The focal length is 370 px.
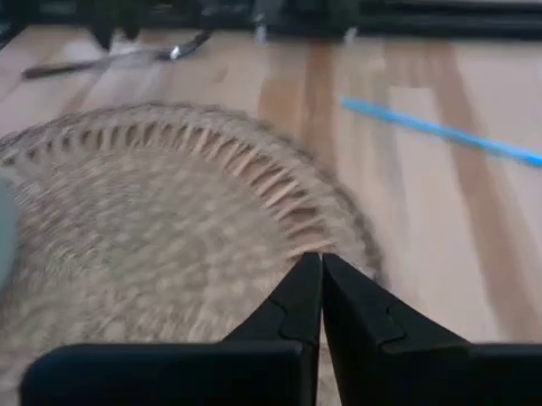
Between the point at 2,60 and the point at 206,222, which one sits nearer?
the point at 206,222

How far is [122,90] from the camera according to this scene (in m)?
0.383

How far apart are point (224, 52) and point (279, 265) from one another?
29.4 cm

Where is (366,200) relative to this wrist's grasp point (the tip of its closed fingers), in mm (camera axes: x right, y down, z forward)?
(58, -21, 168)

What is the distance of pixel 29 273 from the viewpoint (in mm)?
239

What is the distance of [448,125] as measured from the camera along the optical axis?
1.080ft

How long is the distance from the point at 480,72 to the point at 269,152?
26.3 cm

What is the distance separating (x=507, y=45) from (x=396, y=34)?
129mm

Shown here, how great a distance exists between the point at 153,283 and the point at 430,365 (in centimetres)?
21.3

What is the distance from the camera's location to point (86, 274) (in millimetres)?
237

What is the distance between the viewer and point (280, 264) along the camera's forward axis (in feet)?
0.774

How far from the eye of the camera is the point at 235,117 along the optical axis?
0.333 m

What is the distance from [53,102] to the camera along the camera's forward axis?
374mm

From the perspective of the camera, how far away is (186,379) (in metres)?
0.035

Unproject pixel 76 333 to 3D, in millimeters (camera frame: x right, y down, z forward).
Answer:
(-112, 75, 212)

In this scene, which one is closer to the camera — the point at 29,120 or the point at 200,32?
the point at 29,120

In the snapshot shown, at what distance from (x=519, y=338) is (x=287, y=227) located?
0.507 feet

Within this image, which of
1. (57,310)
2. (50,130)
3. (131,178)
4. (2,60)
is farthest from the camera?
(2,60)

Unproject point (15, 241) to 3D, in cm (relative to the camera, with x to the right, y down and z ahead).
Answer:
(-16.5, 2.5, 24.0)

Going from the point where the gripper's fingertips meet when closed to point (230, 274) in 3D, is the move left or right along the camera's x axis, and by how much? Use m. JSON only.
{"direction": "left", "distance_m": 0.040}

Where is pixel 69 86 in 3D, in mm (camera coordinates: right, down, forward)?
(-213, -124, 392)

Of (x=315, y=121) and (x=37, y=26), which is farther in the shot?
(x=37, y=26)

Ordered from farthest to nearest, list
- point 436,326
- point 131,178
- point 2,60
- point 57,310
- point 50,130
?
1. point 2,60
2. point 50,130
3. point 131,178
4. point 57,310
5. point 436,326

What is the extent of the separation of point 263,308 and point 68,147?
31.1cm

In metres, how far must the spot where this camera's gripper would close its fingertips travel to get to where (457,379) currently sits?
0.073

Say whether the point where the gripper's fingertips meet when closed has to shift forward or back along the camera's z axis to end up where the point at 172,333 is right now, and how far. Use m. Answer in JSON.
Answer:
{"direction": "forward", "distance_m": 0.099}

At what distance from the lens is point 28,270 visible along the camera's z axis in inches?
9.48
